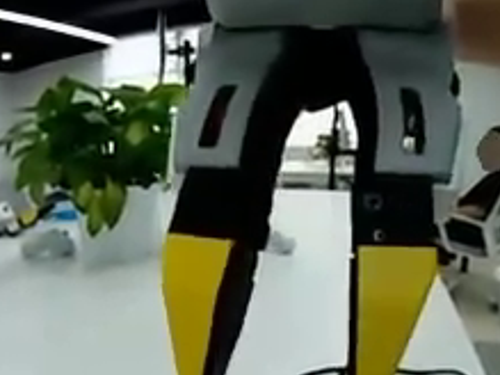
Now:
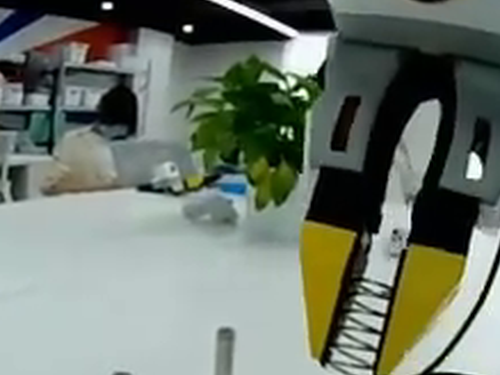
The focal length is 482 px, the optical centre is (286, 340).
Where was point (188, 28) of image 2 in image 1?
[6, 56]
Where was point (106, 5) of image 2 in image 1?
out of view
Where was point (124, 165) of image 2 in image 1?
out of view
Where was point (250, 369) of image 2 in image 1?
out of view
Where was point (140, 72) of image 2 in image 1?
out of view
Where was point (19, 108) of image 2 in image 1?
out of view
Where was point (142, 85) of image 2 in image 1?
out of view
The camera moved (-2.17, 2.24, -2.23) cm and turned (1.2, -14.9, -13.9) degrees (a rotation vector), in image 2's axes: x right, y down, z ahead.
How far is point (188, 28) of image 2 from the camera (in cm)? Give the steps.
In image 1: (6, 56)
Lens distortion: too large to triangulate
Depth by eye ≈ 586.4 cm
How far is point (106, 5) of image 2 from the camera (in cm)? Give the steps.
In image 1: out of view, so can't triangulate
Depth by eye ≈ 481.1 cm
